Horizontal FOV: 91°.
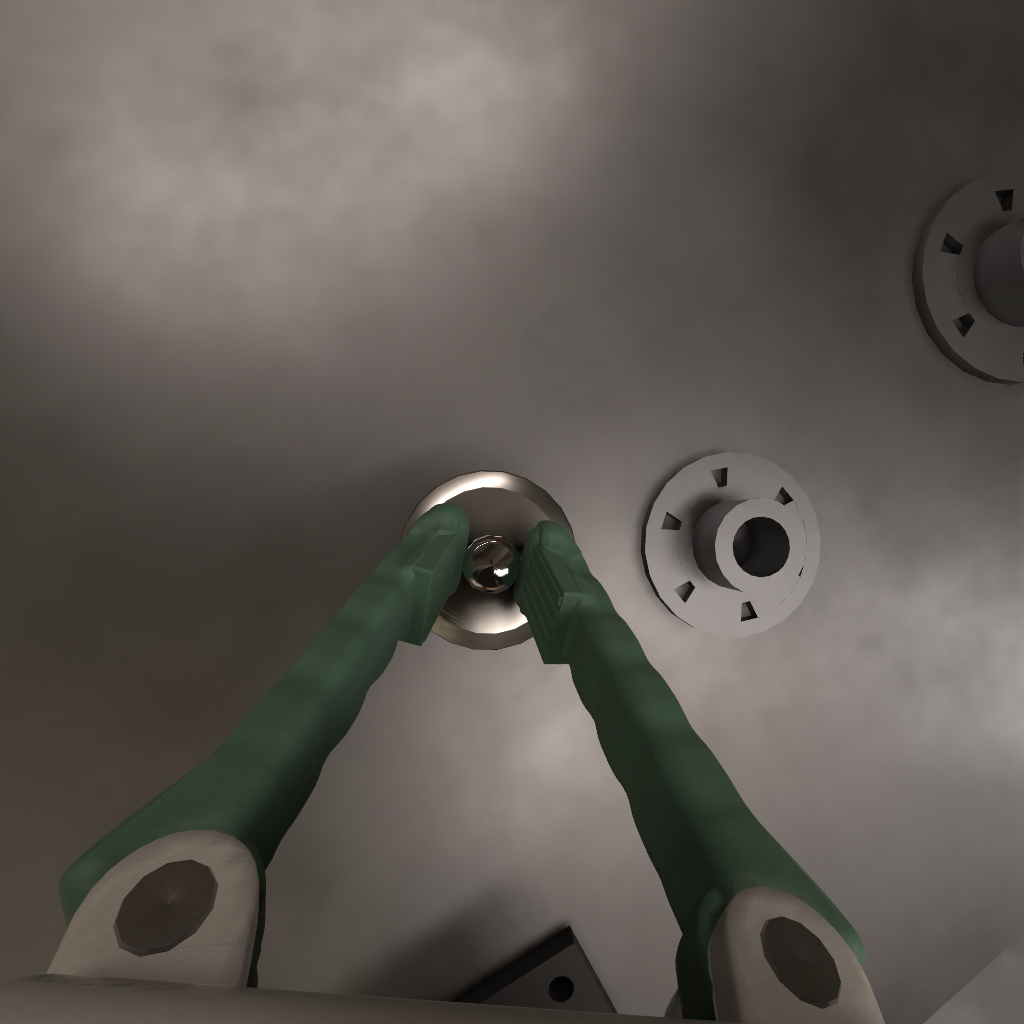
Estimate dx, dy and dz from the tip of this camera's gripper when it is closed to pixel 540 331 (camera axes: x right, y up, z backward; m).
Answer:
(0.021, 0.102, -0.066)

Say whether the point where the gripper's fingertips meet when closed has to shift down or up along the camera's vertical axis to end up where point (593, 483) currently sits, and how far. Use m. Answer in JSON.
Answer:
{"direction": "up", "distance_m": 0.029}

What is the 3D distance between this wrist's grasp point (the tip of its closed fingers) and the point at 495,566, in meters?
0.010

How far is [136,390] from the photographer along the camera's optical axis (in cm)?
22.3

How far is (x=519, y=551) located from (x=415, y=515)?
0.041m

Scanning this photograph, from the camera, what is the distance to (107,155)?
0.732 feet

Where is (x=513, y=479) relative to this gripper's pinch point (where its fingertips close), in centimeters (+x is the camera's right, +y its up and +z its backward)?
(0.7, 2.7, -1.3)

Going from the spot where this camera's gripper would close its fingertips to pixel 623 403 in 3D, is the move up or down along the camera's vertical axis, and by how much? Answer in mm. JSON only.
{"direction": "up", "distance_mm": 68}

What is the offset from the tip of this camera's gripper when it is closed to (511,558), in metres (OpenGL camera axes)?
(0.007, -0.001, 0.009)

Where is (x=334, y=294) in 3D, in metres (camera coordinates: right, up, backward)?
(-0.082, 0.101, -0.232)

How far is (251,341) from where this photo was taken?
0.228 metres

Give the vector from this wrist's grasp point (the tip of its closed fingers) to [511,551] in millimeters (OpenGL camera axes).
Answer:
(7, 2, 8)

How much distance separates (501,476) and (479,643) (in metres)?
0.063

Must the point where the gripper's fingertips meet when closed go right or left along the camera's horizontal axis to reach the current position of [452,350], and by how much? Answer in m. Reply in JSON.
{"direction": "left", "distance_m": 0.021}

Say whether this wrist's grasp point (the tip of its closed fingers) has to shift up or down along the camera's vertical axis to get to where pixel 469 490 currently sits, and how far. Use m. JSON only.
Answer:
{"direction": "up", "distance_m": 0.023}

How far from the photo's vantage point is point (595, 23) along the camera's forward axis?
0.247m

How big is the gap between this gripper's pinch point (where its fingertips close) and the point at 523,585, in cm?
1.6

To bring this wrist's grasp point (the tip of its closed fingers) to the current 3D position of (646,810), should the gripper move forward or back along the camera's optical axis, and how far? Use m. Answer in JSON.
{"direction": "back", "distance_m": 0.078}

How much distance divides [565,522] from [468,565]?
45mm

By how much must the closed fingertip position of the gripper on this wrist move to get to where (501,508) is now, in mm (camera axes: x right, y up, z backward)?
(3, 16, -10)
